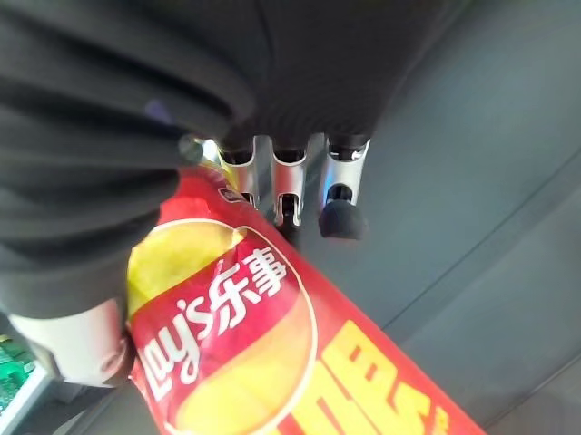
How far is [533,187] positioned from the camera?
0.398m

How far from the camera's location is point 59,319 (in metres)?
0.065

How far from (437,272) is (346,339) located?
437mm

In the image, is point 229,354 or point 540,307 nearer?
point 229,354

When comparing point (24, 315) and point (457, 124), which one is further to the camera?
point (457, 124)

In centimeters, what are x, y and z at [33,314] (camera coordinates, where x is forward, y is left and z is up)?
(6.2, 5.3, -1.8)

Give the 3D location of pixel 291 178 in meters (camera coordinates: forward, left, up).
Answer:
(0.133, -0.007, 0.025)

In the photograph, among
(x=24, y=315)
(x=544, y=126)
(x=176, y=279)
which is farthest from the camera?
(x=544, y=126)

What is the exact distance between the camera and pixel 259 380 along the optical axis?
0.232ft

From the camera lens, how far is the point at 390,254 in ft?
1.531

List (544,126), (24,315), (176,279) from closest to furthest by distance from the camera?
(24,315), (176,279), (544,126)

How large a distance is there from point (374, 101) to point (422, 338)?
486mm

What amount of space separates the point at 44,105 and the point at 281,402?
74 millimetres

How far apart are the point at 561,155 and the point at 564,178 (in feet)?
0.101

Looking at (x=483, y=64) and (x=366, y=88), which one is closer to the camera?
(x=366, y=88)

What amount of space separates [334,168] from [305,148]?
0.020 m

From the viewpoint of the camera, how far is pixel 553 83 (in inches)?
14.88

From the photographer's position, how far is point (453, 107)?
0.414m

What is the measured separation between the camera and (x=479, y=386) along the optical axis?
0.440 metres

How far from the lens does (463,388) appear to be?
44.8 centimetres

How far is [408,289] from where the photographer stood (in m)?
0.463

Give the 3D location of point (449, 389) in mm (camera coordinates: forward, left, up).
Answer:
(454, -273, -250)

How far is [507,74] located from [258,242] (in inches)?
19.34
